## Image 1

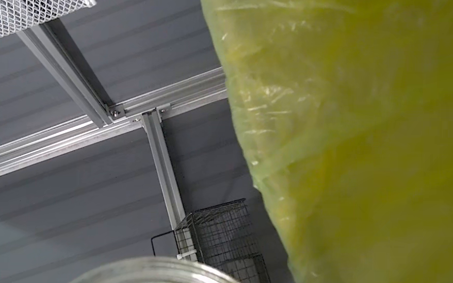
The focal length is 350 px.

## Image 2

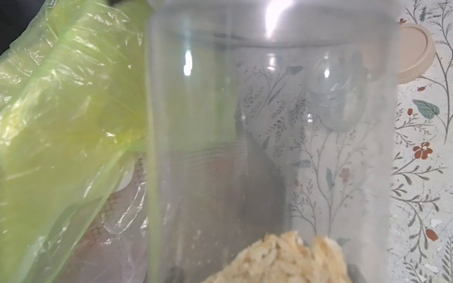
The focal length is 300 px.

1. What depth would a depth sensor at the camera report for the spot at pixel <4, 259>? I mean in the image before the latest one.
0.598m
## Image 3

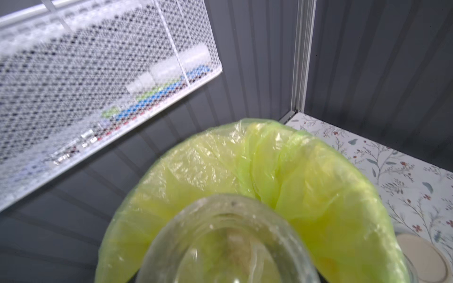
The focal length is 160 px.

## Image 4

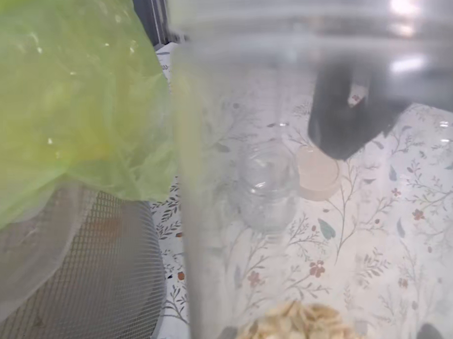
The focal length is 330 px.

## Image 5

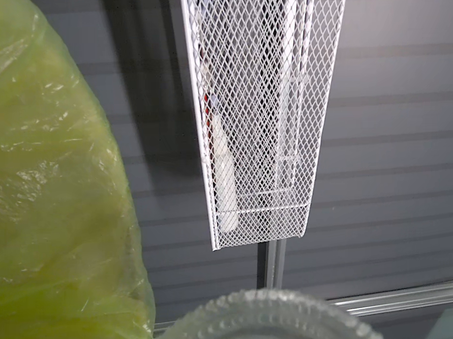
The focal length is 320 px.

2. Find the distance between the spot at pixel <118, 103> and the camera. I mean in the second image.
0.169m
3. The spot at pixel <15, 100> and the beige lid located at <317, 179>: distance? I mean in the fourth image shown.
0.116m
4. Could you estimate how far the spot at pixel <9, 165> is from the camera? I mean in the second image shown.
0.142m
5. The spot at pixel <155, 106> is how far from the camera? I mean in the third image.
0.198m
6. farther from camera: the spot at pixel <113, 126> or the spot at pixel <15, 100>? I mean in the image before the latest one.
the spot at pixel <113, 126>
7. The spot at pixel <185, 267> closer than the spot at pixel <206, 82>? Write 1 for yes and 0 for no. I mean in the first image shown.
1
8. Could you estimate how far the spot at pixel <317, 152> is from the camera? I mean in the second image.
0.061m
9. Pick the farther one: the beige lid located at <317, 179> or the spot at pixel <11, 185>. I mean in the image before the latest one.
the spot at pixel <11, 185>
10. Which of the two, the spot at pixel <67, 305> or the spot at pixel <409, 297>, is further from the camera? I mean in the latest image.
the spot at pixel <409, 297>
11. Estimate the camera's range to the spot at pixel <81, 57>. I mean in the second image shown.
0.156m
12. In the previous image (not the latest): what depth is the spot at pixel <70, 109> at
0.154m
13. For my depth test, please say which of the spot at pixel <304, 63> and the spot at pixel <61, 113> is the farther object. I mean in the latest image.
the spot at pixel <304, 63>
